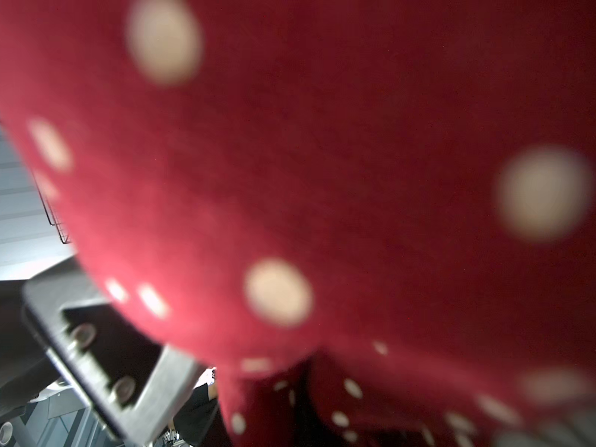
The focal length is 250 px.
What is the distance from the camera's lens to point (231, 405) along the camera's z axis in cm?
5.8

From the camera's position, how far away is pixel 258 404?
0.187 feet

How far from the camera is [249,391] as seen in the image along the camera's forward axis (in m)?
0.058

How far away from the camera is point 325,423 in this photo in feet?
0.199
